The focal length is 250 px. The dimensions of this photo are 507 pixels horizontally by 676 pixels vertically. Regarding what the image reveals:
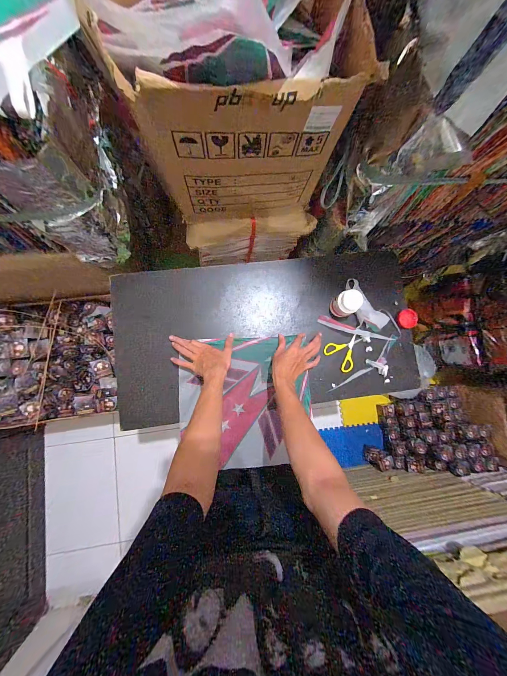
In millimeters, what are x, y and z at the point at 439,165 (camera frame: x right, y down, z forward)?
(399, -369, 534)

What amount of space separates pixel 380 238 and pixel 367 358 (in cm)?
41.9

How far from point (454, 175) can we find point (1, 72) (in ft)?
2.777

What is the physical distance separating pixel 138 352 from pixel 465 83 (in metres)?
0.767

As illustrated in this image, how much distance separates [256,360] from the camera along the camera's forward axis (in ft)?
2.133

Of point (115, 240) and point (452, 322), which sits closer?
point (115, 240)

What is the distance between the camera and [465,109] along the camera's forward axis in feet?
1.203

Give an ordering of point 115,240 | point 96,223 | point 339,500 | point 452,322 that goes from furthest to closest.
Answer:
point 452,322 > point 115,240 > point 96,223 > point 339,500

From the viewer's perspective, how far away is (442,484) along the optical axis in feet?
3.645

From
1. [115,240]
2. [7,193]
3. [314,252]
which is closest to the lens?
[7,193]

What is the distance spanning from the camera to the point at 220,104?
41.2 centimetres

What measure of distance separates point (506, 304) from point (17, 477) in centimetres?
199.2

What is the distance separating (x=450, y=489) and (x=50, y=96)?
1681 millimetres

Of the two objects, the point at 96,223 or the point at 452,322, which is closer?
the point at 96,223

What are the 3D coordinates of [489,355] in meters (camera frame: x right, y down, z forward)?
(1.009, 0.074, 1.068)

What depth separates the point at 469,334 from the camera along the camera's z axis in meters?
1.082

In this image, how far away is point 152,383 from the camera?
0.639m

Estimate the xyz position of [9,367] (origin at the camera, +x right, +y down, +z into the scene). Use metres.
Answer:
(-0.858, 0.104, 0.877)

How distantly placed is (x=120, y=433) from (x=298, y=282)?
1.176 m

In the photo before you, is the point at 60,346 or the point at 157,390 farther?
the point at 60,346

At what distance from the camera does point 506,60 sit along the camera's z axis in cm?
32.0

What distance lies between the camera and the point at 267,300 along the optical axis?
2.203 ft

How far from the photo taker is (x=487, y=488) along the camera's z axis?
3.290 feet
